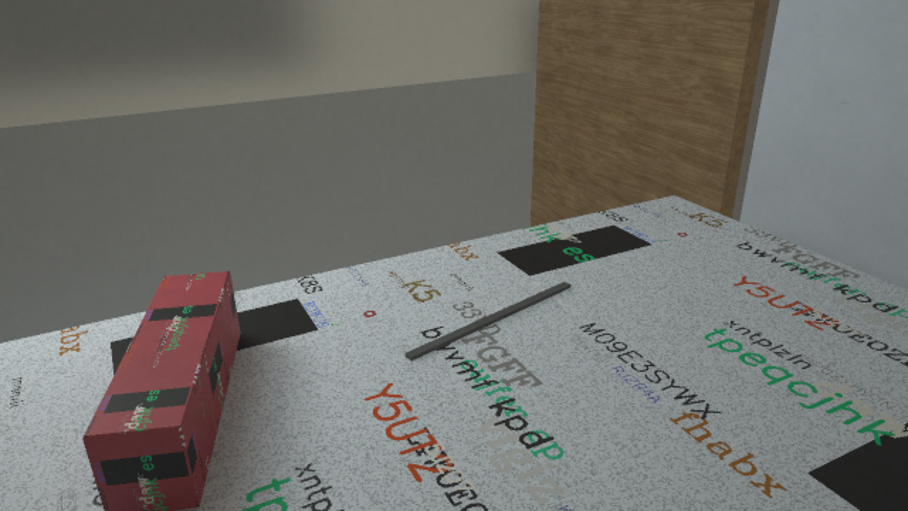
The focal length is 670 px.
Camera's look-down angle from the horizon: 25°
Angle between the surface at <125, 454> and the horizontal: 90°
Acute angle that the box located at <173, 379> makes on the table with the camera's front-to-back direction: 9°
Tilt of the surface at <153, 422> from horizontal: 2°
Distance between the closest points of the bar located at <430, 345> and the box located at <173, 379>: 13.3 cm
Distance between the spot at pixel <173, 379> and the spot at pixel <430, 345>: 20.1 cm
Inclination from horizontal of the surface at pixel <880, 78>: 90°
